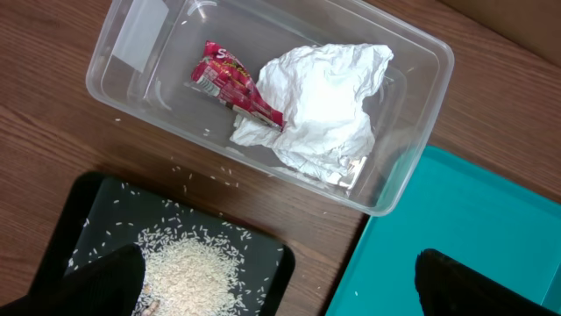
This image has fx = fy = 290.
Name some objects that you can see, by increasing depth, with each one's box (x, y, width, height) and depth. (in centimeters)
clear plastic container: [86, 0, 368, 216]; 32.4 cm
crumpled white tissue: [231, 44, 162, 139]; 33.0 cm
red snack wrapper: [191, 41, 93, 89]; 34.5 cm
black tray: [30, 173, 265, 143]; 35.5 cm
pile of rice: [133, 226, 114, 90]; 36.6 cm
teal plastic tray: [327, 147, 234, 169]; 39.9 cm

